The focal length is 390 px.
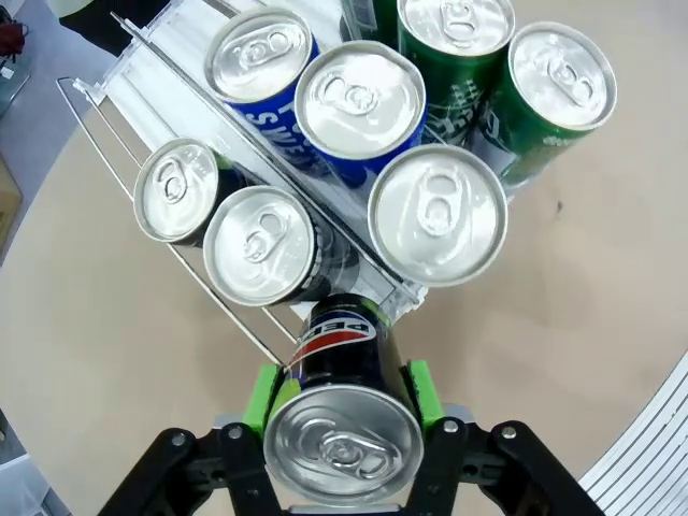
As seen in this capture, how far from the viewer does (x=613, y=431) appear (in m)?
0.253

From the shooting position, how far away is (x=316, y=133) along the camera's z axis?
0.147m

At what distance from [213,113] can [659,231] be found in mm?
395

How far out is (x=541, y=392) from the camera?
0.265 metres

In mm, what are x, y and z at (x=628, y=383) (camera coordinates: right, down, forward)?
(238, 102, 253)

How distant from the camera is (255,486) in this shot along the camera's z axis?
8.3 cm

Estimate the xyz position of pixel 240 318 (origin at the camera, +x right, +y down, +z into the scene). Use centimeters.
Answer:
(-8.4, 4.6, 30.0)

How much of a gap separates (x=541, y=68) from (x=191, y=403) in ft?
1.128

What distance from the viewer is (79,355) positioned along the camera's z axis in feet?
1.068

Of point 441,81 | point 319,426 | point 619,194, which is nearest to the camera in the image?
point 319,426

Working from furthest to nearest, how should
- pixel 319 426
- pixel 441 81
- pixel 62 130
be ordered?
1. pixel 62 130
2. pixel 441 81
3. pixel 319 426

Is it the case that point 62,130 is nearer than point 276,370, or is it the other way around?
point 276,370

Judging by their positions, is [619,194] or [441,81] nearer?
[441,81]

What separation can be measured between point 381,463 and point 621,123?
32.5 cm

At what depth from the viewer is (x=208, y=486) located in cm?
9.9

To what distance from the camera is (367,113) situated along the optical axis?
0.143 meters

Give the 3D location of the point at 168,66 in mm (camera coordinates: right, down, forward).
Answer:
(-168, -186, 309)

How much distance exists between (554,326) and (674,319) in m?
0.128

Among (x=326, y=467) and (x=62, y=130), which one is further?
(x=62, y=130)

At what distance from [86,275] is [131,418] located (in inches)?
5.80

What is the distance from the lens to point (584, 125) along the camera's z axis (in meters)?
0.132

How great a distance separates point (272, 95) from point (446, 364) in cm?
22.1

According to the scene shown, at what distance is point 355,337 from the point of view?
0.137m
